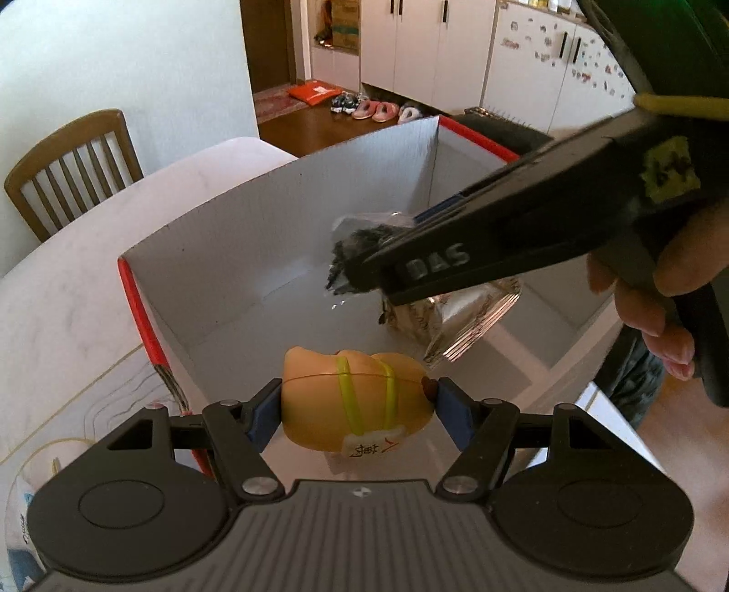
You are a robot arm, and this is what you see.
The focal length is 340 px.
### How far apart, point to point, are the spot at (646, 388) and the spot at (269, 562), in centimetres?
49.0

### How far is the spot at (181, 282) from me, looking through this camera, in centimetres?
21.1

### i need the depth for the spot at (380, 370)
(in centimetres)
13.2

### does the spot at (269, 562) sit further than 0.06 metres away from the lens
No

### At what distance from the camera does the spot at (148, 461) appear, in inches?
2.3

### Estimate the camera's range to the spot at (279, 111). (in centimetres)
222.6

